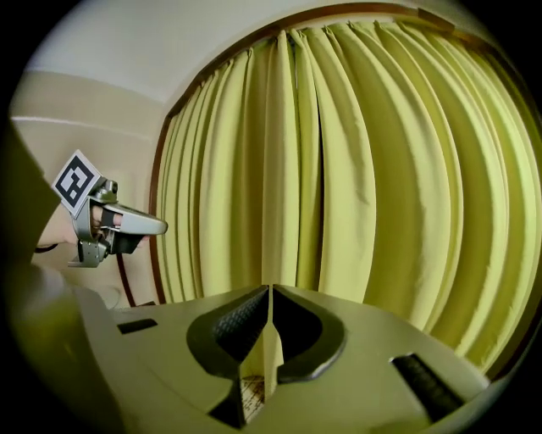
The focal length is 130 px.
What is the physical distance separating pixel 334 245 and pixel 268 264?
20.0 centimetres

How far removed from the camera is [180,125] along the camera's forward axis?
74.8 cm

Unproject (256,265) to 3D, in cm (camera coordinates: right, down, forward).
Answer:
(-6.9, 19.4, 50.0)

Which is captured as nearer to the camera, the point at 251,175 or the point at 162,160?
the point at 251,175

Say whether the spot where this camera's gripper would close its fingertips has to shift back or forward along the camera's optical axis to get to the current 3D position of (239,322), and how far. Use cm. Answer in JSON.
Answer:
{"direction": "back", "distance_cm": 4.1}

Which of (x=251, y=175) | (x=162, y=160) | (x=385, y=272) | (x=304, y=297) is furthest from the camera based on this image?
(x=162, y=160)

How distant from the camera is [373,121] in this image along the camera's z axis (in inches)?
11.01

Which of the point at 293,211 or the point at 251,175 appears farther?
the point at 251,175

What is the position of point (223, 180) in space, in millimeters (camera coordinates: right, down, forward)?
(-213, -159, 514)

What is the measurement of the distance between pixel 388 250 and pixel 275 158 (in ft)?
1.36

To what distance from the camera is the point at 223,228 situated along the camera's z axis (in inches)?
20.75

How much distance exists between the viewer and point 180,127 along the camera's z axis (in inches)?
29.32

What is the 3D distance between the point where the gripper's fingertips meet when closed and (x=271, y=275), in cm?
28.6

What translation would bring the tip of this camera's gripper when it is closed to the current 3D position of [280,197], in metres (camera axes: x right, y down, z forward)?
(0.028, -0.108, 0.238)

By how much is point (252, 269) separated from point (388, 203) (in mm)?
521

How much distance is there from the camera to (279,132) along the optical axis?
1.154 ft

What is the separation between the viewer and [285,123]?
34.6 cm

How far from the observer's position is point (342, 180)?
297 millimetres

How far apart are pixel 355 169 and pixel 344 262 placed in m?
0.24

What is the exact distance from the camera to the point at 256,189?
495mm

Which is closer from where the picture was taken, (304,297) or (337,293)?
(304,297)

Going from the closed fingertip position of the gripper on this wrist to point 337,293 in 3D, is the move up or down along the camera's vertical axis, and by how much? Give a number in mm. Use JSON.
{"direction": "down", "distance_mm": 142}

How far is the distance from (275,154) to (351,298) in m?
0.46

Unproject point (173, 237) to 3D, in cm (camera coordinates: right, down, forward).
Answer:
(-72.1, 14.2, 78.2)

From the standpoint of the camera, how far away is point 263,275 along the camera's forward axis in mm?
398

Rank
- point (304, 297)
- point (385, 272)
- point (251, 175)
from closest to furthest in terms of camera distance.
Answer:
point (304, 297) < point (385, 272) < point (251, 175)

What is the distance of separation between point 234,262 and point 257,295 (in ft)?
1.67
